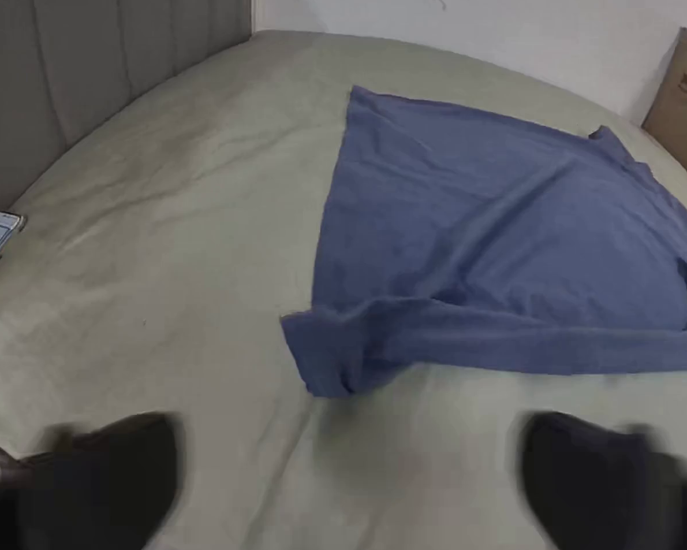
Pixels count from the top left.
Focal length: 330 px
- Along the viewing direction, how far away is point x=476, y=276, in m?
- about 0.233 meters
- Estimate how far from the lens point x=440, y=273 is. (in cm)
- about 22.8 centimeters
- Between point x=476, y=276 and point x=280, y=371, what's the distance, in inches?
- about 6.1 inches
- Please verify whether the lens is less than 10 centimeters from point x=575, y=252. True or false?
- false
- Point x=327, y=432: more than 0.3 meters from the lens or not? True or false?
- false
